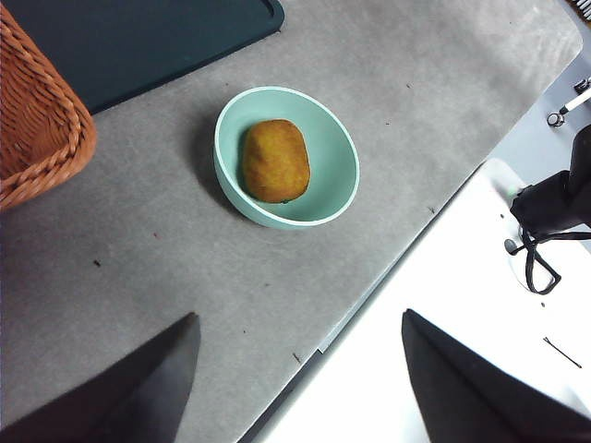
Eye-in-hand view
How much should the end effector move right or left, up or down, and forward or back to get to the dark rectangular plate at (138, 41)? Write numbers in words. left by fourteen centimetres / up by nine centimetres / forward by twenty-eight centimetres
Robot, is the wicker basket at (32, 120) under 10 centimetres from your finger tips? no
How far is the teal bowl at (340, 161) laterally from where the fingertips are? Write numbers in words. right by three centimetres
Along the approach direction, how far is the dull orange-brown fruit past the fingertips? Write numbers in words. twenty-two centimetres
